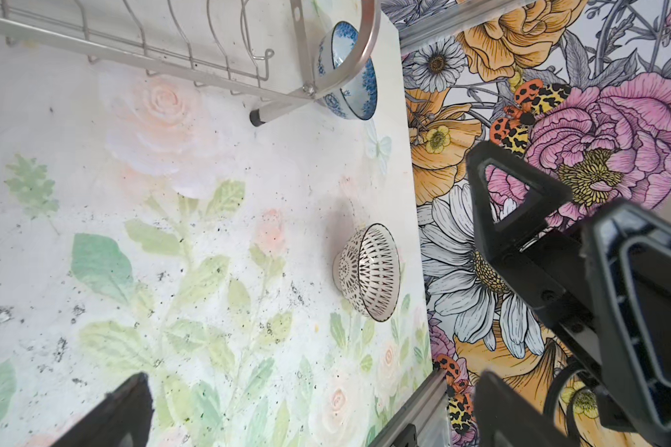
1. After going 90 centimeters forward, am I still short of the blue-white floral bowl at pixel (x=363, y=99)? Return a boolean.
False
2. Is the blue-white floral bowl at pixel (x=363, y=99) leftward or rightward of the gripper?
right
